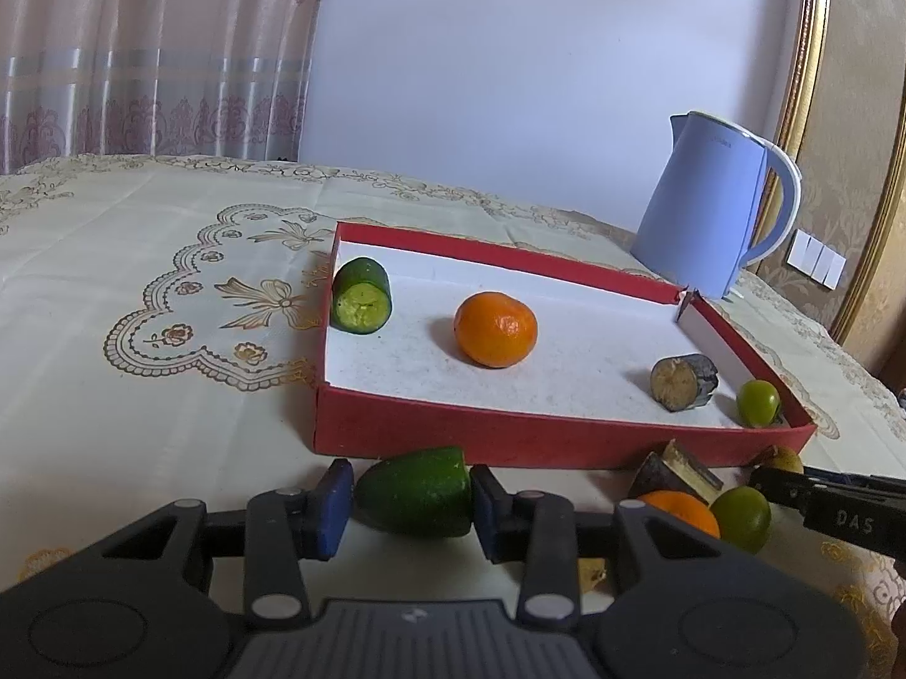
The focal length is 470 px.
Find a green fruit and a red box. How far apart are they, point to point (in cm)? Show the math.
Green fruit: pixel (418, 493), depth ≈ 13.8 cm
Red box: pixel (359, 423), depth ≈ 16.8 cm
Difference across the image ≈ 2.8 cm
Depth difference = 16.8 - 13.8 = 3.0 cm
Straight-line distance = √(difference across the image² + depth difference²) = √(2.8² + 3.0²) = 4.1 cm
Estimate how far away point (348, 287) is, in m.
0.244
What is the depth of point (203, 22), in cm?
73.1
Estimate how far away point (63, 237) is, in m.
0.293
